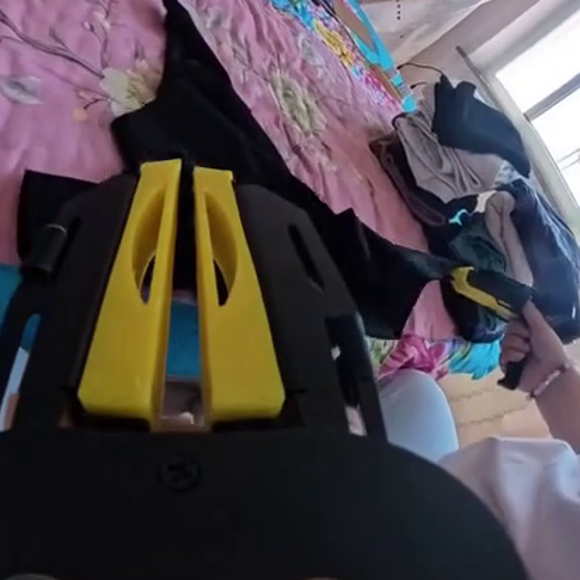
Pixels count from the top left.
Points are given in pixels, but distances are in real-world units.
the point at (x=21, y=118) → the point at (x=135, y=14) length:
310 mm
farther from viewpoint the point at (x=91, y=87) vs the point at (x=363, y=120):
the point at (x=363, y=120)
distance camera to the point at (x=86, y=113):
360 mm
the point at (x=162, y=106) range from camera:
438 mm
